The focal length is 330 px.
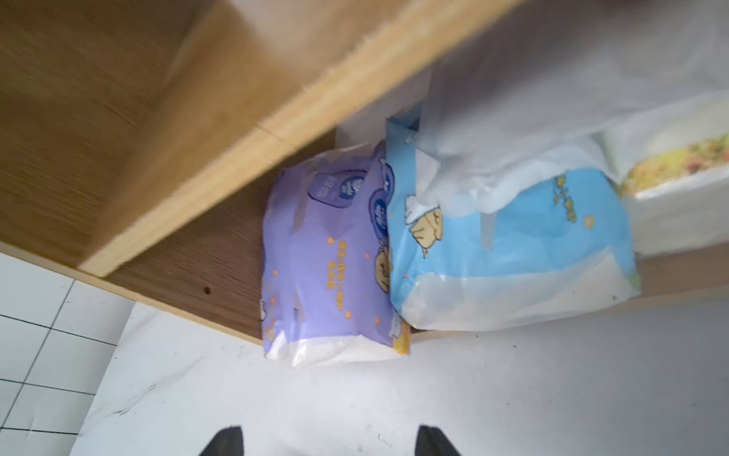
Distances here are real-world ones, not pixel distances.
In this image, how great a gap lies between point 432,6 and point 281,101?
1.60 inches

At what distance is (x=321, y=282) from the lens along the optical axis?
19.2 centimetres

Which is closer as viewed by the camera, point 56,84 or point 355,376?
point 56,84

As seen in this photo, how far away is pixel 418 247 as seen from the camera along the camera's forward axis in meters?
0.169

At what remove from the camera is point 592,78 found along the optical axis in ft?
0.399

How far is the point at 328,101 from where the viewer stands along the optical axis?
8.4cm

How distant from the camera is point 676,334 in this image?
0.498ft

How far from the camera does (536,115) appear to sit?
132mm

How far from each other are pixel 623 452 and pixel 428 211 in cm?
12.2

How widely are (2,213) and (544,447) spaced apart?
0.854 ft

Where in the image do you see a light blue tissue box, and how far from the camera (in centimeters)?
[510, 245], 14.3 centimeters

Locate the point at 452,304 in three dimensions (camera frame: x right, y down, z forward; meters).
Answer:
(0.042, 0.036, 0.166)

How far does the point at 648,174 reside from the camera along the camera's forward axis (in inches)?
4.92

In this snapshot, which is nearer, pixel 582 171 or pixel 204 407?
pixel 582 171

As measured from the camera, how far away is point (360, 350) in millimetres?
189

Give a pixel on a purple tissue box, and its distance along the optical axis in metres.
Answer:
[329,251], 0.197 metres

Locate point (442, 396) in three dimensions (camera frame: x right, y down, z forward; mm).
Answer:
(44, 91, 192)

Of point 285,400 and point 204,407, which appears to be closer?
point 285,400

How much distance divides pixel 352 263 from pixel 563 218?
0.102 meters
